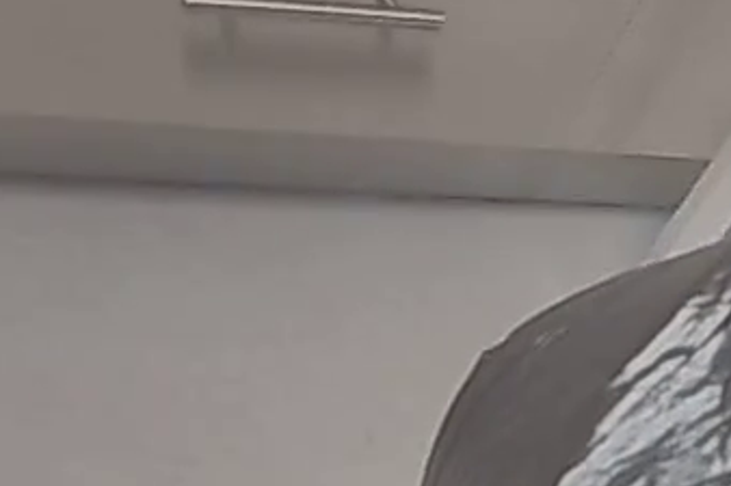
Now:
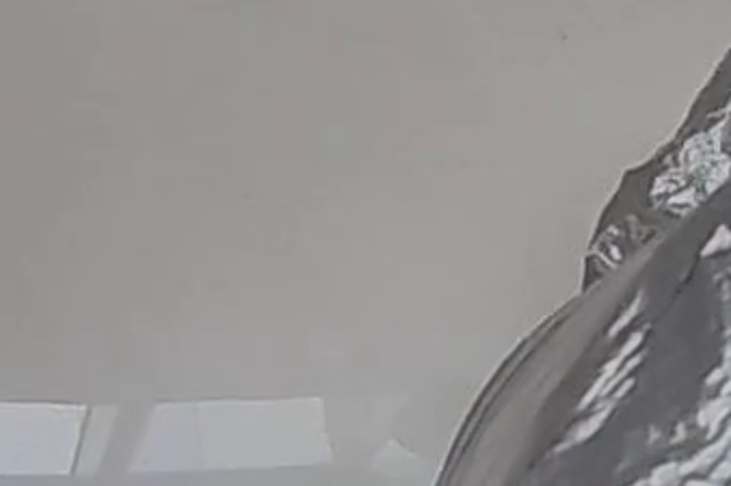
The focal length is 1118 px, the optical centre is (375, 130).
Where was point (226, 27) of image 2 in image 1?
[83, 464]
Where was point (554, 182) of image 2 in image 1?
out of view
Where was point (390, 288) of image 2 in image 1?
out of view
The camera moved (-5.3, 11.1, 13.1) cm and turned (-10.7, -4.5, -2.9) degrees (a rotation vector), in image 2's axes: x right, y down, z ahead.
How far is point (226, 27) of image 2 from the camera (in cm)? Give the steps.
In image 1: (83, 464)
Lens distortion: too large to triangulate
Depth ~ 50.8 cm
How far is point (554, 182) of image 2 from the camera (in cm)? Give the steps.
In image 1: out of view, so can't triangulate
Depth ~ 51.5 cm
